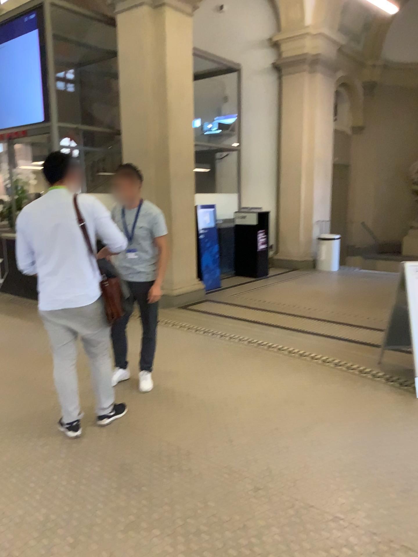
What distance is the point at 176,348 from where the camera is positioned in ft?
15.4

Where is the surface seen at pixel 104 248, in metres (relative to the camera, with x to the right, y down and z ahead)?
(-0.66, -0.18, 2.89)

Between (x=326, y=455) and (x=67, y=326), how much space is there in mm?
1753

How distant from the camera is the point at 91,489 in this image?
96.6 inches

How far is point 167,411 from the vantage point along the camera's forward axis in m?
3.33

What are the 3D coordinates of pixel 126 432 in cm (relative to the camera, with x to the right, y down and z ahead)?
(-55, 102, 302)

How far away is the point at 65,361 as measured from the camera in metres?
2.96

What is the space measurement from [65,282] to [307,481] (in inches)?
70.0

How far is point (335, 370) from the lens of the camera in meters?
4.07

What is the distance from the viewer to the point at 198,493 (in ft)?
7.88

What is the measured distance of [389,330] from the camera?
4383 millimetres

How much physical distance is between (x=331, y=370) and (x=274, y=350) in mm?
651

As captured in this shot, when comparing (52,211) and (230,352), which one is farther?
(230,352)

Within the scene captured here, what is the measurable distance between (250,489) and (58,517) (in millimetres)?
967

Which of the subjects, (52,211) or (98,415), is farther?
(98,415)

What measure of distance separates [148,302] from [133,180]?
94 cm

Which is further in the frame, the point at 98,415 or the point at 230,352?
the point at 230,352

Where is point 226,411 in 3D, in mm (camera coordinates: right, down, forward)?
(119, 969, 3330)

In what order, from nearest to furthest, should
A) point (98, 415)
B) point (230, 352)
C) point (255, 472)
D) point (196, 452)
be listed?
point (255, 472)
point (196, 452)
point (98, 415)
point (230, 352)

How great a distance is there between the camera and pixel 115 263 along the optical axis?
3.35 meters

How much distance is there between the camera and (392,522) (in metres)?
2.19

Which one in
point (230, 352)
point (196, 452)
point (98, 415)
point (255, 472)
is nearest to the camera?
point (255, 472)

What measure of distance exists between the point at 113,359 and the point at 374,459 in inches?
89.4
